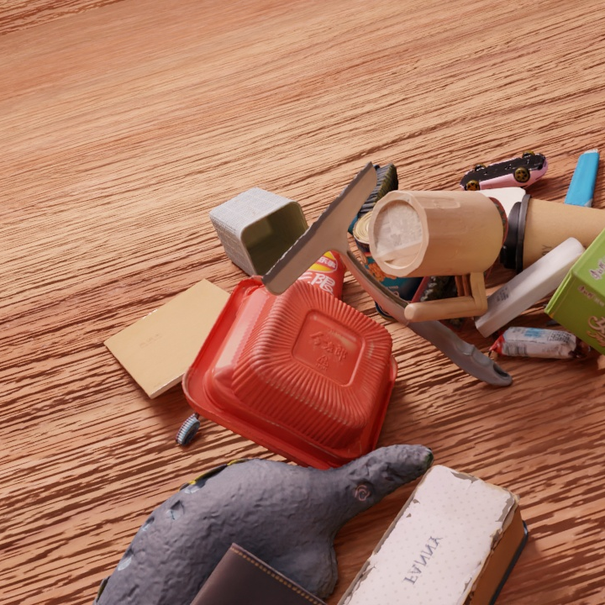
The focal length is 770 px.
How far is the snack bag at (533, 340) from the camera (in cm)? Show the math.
Edges: (493, 343), (589, 348)
Physical size: about 9.6 cm
Size in the image = sqrt((589 - 493)^2 + (348 - 343)^2) = 96 px
Distance = focal length * physical size / size in the image = 770 * 9.6 / 96 = 77.0 cm
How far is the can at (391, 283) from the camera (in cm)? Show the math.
Edges: (353, 224), (414, 300)
Physical size: about 10.9 cm
Size in the image = sqrt((414 - 353)^2 + (300 - 224)^2) = 97 px
Distance = focal length * physical size / size in the image = 770 * 10.9 / 97 = 86.5 cm
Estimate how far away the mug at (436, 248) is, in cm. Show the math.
Edges: (367, 239), (504, 239)
Physical size: about 12.9 cm
Size in the image = 504 - 367 = 137 px
Distance = focal length * physical size / size in the image = 770 * 12.9 / 137 = 72.5 cm
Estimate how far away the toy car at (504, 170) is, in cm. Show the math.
Edges: (460, 185), (547, 164)
Physical size: about 12.1 cm
Size in the image = sqrt((547 - 460)^2 + (185 - 164)^2) = 89 px
Distance = focal length * physical size / size in the image = 770 * 12.1 / 89 = 104.7 cm
